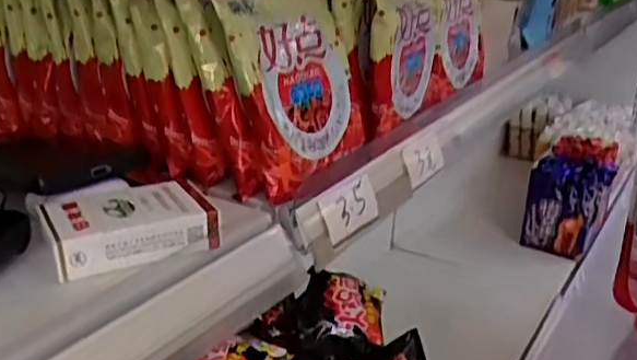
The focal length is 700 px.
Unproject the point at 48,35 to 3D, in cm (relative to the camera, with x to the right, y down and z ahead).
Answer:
(-19.3, -10.3, 49.7)

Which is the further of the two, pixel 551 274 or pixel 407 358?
pixel 551 274

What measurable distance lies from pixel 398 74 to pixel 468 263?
0.778 meters

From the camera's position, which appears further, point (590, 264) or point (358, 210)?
point (590, 264)

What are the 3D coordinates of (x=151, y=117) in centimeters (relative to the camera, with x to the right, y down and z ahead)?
(-11.4, -4.3, 47.6)

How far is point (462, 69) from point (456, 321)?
93.6 centimetres

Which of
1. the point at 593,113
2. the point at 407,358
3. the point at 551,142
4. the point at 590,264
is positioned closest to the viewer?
the point at 407,358

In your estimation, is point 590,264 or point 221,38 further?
point 590,264

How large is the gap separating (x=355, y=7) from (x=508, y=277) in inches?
35.12

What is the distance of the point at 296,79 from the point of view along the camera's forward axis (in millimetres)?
464

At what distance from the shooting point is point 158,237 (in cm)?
36.7

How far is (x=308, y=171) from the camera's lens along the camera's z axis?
18.82 inches

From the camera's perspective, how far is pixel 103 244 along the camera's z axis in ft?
1.156

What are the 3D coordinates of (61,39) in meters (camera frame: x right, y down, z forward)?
(-0.182, -0.099, 0.493)

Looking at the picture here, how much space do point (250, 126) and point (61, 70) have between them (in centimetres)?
16.2

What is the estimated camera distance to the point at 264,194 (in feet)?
1.506

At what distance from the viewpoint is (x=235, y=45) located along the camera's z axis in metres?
0.429

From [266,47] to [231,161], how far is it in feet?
0.254

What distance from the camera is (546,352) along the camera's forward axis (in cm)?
118.3

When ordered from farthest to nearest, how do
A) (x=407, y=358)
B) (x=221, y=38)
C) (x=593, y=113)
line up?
(x=593, y=113) > (x=407, y=358) > (x=221, y=38)

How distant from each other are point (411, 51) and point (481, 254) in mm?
772

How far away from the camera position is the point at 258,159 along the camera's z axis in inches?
17.57

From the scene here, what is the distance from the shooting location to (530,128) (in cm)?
172.4
